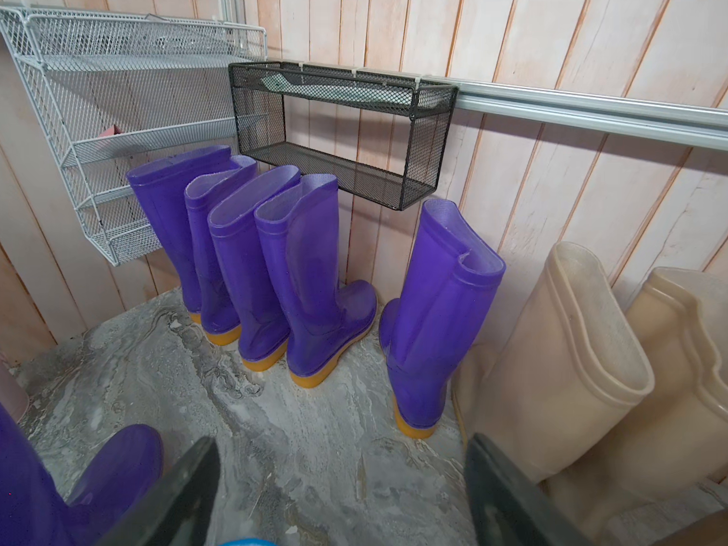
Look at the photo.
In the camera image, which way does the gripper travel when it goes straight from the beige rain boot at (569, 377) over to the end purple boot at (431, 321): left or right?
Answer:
left
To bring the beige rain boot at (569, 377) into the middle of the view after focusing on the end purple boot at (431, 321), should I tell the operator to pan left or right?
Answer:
right
